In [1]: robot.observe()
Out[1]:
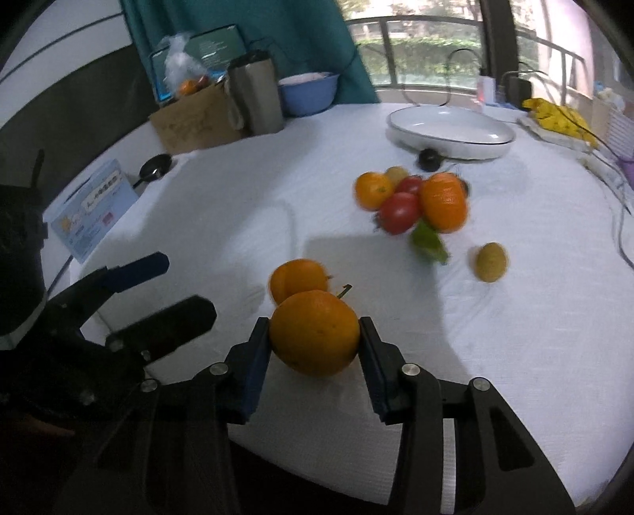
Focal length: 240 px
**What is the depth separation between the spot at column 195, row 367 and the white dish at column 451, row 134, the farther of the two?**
132 millimeters

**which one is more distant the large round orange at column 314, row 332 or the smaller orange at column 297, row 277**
the smaller orange

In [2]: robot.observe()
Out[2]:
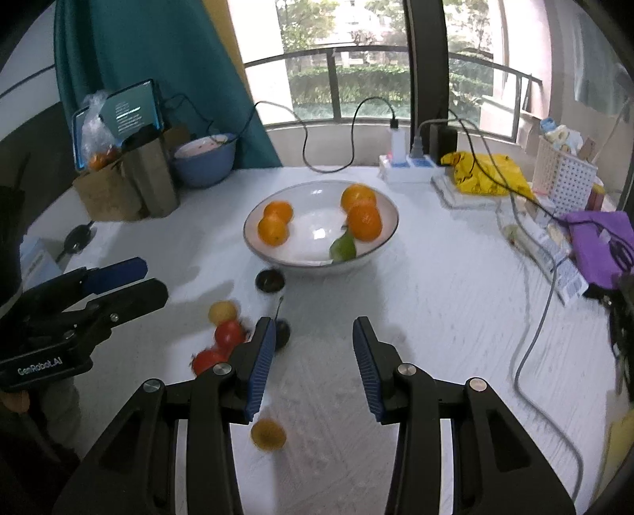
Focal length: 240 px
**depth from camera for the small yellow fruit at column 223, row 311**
205 millimeters

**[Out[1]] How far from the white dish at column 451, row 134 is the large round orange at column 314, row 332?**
334 millimeters

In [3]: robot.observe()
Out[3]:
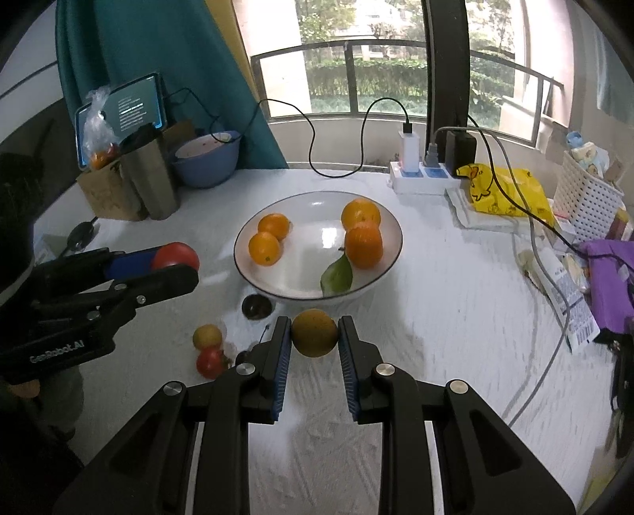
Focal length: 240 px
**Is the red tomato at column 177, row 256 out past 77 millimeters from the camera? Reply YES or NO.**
YES

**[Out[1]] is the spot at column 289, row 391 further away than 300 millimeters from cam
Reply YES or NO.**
NO

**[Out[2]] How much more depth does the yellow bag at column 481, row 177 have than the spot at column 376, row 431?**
134 millimeters

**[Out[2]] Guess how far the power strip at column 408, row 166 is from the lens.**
361 millimeters

